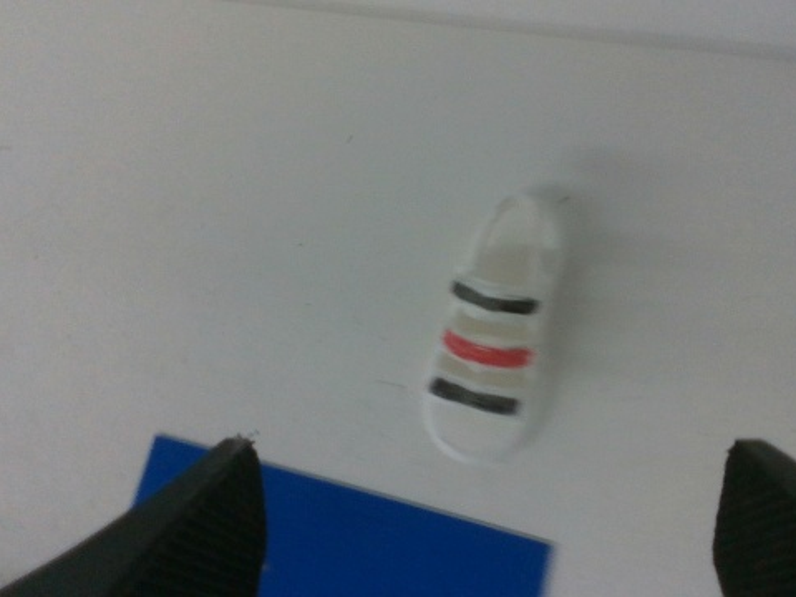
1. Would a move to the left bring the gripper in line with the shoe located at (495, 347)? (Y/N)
N
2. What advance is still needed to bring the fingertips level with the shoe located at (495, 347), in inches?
8.2 inches
